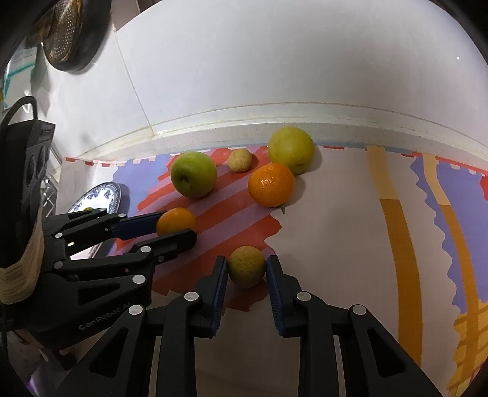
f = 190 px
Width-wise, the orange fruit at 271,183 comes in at 4.0 cm.
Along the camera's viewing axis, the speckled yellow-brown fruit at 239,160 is 20.1 cm out.
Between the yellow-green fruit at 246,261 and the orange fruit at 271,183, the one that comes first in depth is the yellow-green fruit.
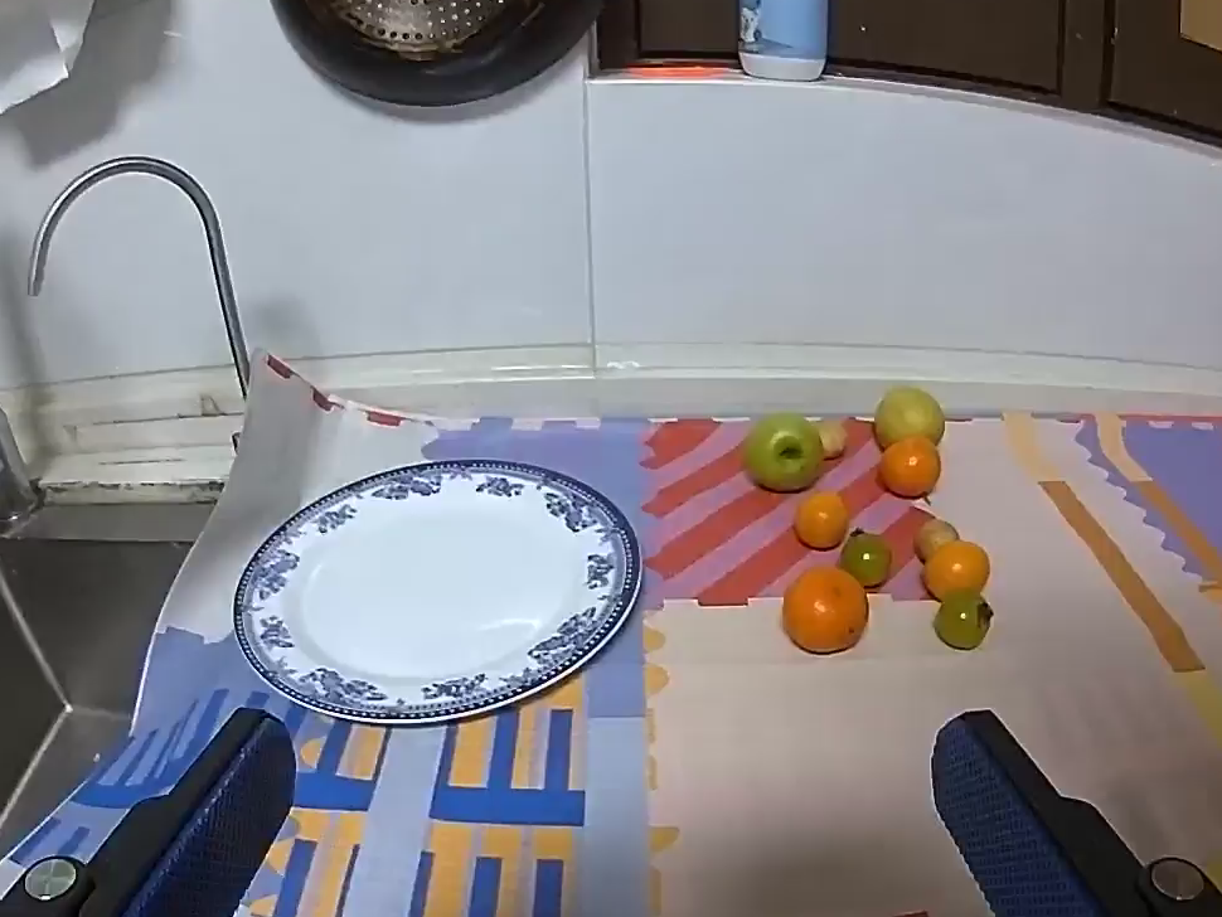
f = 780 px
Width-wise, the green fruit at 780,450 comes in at 4.9 cm.
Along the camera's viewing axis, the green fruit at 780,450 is 46.2 cm out.
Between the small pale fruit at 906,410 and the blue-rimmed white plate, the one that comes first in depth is the blue-rimmed white plate.
